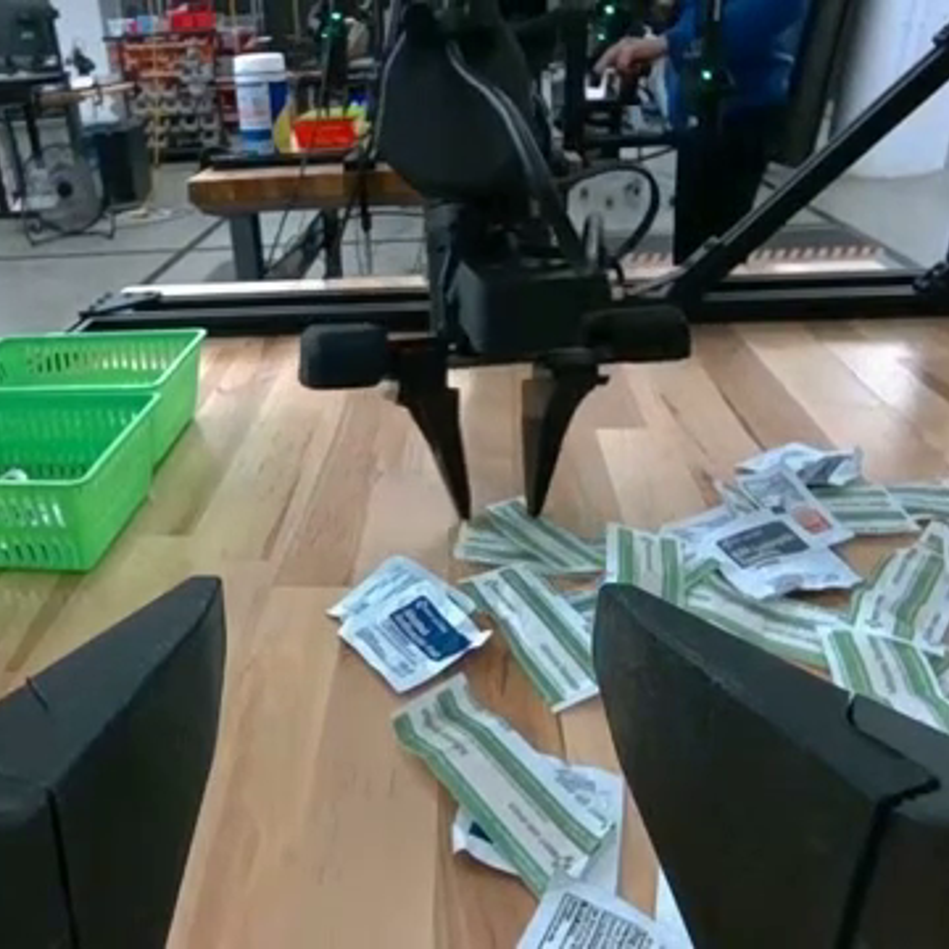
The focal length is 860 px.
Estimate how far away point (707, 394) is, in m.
0.59
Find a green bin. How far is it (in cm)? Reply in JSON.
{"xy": [40, 452], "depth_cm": 52.5}
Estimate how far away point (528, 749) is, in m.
0.30
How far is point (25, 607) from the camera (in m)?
0.41
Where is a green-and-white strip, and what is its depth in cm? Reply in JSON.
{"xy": [486, 763], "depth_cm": 30.0}
